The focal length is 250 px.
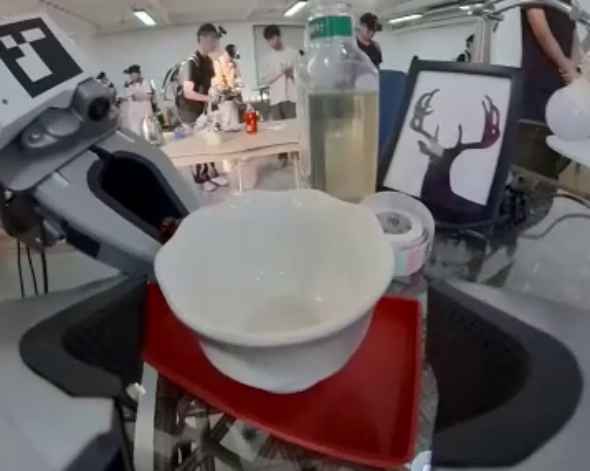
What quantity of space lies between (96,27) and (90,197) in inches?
250.71

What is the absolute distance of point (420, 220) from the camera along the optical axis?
0.218m

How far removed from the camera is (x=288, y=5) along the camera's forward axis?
345.3 cm

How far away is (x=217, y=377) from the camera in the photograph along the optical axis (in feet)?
0.489

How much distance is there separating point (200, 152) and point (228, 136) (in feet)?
1.085

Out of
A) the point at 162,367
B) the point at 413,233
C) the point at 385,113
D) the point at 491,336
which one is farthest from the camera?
the point at 385,113

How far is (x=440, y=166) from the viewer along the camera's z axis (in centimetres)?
26.0

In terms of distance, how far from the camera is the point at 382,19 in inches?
135.77

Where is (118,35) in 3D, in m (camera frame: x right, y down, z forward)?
(-3.710, -3.836, 3.308)

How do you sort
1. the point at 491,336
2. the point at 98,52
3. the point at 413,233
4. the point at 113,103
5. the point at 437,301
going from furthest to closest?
the point at 98,52 > the point at 413,233 > the point at 113,103 > the point at 437,301 > the point at 491,336

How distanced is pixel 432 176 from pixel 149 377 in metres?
0.323

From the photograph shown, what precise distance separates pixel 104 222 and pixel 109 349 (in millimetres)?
73

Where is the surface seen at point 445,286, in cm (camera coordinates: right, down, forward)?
(6.1, 2.4, 9.8)

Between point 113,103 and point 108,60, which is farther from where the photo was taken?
point 108,60

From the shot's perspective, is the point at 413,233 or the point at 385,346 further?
the point at 413,233

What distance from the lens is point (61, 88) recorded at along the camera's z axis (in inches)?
3.59

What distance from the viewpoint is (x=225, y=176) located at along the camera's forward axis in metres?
2.606

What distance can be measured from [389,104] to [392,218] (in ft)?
3.016

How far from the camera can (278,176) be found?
2798mm

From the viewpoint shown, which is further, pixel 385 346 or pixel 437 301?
pixel 385 346

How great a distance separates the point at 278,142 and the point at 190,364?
1352 mm

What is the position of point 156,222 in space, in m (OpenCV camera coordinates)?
(-0.104, -0.006, 0.176)

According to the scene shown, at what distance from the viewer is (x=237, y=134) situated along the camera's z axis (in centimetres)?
156.0
